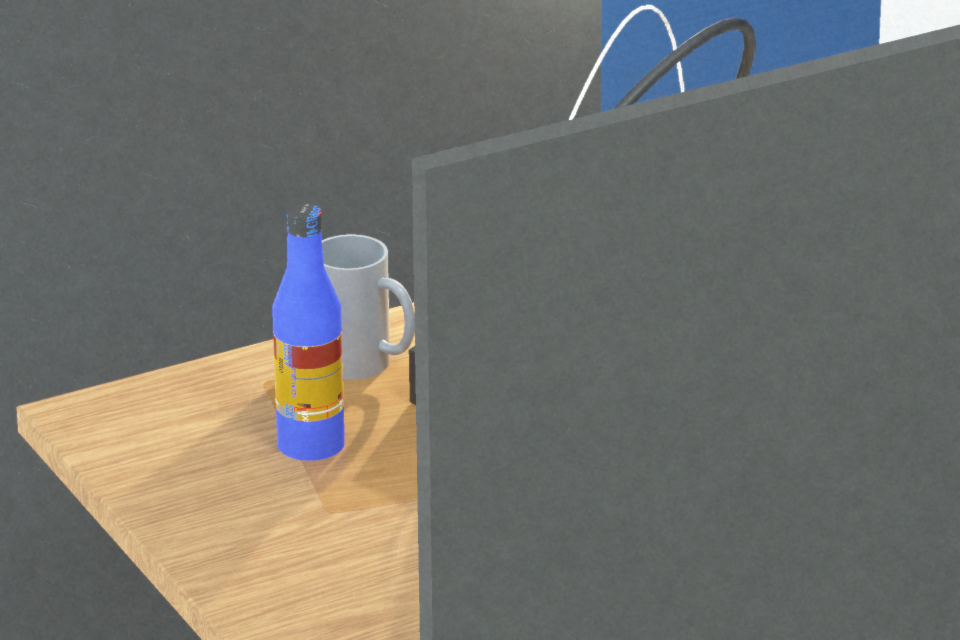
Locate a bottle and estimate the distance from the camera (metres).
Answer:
[308,346], 3.462 metres

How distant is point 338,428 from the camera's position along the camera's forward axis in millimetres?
3518

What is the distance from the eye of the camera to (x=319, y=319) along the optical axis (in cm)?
345.3

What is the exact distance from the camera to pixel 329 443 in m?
3.515

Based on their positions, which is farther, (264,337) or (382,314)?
(264,337)

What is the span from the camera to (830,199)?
2.862 meters

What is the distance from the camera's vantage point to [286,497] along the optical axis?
136.33 inches

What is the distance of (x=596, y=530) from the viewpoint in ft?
9.473

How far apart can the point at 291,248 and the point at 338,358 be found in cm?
11.4

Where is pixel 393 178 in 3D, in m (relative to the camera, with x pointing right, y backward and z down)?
(-0.086, -3.969, -0.141)

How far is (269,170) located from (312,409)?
0.462m

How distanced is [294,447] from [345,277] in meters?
0.176

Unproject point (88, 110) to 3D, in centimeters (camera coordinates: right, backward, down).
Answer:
(-37.0, -376.3, -19.8)

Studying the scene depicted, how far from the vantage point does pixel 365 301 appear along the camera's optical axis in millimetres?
3609

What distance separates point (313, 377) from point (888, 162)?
765mm

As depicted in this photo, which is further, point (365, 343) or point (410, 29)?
point (410, 29)

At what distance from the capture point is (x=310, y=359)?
3.468m

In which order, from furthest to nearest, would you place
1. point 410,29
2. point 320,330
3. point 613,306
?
point 410,29 > point 320,330 > point 613,306
